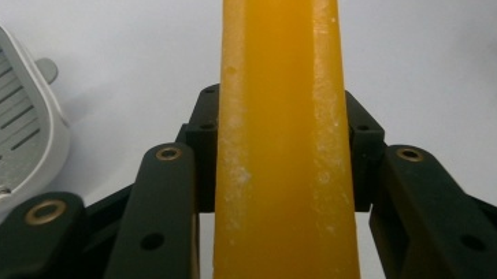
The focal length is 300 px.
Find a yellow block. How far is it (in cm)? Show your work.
Pixel: (284, 198)
Edges: (219, 114), (345, 114)
Apparent size = 345 - 219 = 126 px
Actual size: about 3.2 cm
Distance = focal length * actual size / apparent size = 300 * 3.2 / 126 = 7.6 cm
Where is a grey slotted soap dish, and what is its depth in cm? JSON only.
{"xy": [17, 138], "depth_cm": 17.8}
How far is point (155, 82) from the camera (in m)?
0.244
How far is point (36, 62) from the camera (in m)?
0.189
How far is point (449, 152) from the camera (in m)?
0.254
